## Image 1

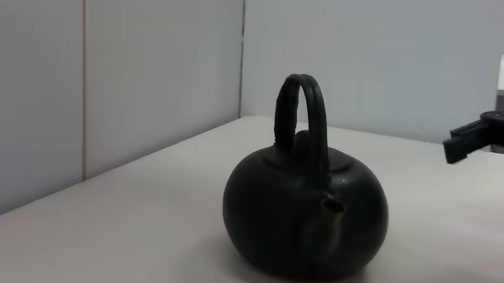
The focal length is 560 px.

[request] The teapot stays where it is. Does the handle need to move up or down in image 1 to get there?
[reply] Down.
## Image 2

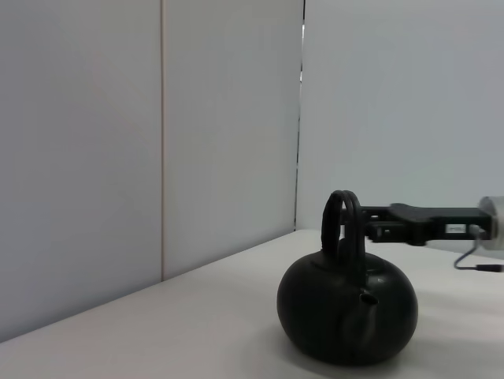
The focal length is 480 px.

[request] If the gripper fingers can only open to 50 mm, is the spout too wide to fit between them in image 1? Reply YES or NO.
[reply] NO.
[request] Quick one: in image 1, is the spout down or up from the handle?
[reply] Down.
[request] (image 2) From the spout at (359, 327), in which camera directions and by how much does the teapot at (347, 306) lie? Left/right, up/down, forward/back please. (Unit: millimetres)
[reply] 9 mm to the left, then 18 mm up, then 3 mm forward.
